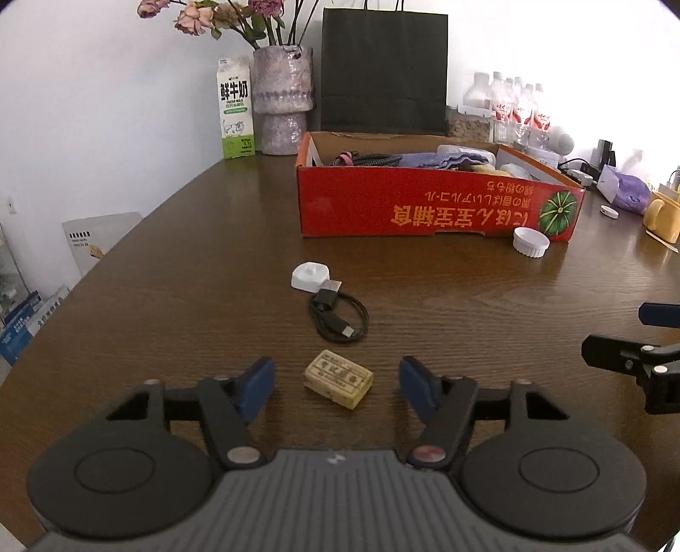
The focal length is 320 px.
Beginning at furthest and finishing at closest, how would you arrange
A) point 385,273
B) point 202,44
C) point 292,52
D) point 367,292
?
point 202,44 > point 292,52 > point 385,273 > point 367,292

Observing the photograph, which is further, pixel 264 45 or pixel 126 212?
pixel 126 212

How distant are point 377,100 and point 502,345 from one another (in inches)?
21.50

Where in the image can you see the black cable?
(338, 316)

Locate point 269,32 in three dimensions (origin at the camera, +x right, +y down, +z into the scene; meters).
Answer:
(-0.131, -0.485, 0.457)

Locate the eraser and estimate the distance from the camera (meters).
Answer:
(338,384), 0.153 meters

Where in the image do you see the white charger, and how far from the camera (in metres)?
(310,277), 0.233 metres

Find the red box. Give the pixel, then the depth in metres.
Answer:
[426,203], 0.283 metres

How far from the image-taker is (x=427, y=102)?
0.540 meters

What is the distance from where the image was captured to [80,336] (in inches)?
7.41

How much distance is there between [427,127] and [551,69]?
0.438 m

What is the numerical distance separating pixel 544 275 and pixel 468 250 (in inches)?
3.12

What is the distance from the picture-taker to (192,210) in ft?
1.241

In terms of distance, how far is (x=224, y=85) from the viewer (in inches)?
21.27

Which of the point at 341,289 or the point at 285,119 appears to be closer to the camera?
the point at 341,289

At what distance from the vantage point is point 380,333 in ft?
0.655

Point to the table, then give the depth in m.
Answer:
(169,275), 0.256 m

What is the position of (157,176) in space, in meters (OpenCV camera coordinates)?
(-0.506, -0.303, 0.755)

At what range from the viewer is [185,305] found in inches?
8.76

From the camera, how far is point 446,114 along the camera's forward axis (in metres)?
0.556

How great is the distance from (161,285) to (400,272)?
20.4 centimetres

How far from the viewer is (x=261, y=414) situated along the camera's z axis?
15.1 centimetres
